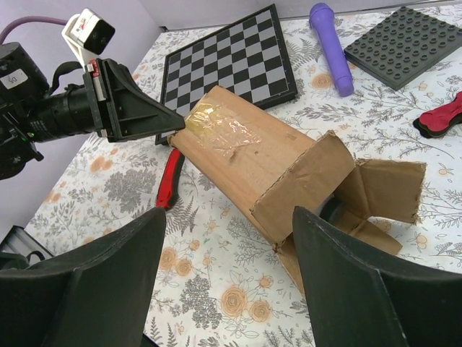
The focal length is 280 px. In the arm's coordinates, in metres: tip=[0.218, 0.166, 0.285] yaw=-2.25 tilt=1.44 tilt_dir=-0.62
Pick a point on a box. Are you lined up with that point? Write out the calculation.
Box: at (270, 169)
Where the gripper would land if lowered vertically: (322, 294)
Gap right in the image ≈ -0.005 m
Gap up in the image ≈ 0.087 m
Image right, in the arm's axes = (cos(yaw), sin(yaw)) = (cos(-2.25), sin(-2.25)) = (-0.628, -0.778)
Image up, in the arm's axes = (-sin(yaw), cos(yaw)) = (0.778, -0.628)
Move = gap right × image right + gap up × image up = -0.005 × (-0.628, -0.778) + 0.087 × (0.778, -0.628) = (0.071, -0.051) m
New position = tip + move = (0.218, 0.166) + (0.071, -0.051) = (0.289, 0.115) m
Distance to move = √(0.071² + (-0.051)²) = 0.087 m
Lined up (within 0.02 m)? 0.087 ≥ 0.02, so no
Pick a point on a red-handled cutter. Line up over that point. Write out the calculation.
Red-handled cutter: at (167, 194)
Where the gripper would land if lowered vertically: (322, 294)
Gap right in the image ≈ -0.248 m
Gap up in the image ≈ 0.186 m
Image right, in the arm's axes = (cos(yaw), sin(yaw)) = (cos(-2.25), sin(-2.25)) = (-0.628, -0.778)
Image up, in the arm's axes = (-sin(yaw), cos(yaw)) = (0.778, -0.628)
Move = gap right × image right + gap up × image up = -0.248 × (-0.628, -0.778) + 0.186 × (0.778, -0.628) = (0.300, 0.076) m
New position = tip + move = (0.218, 0.166) + (0.300, 0.076) = (0.518, 0.242) m
Distance to move = √(0.300² + 0.076²) = 0.309 m
Already lined up (within 0.02 m)? 0.309 ≥ 0.02, so no
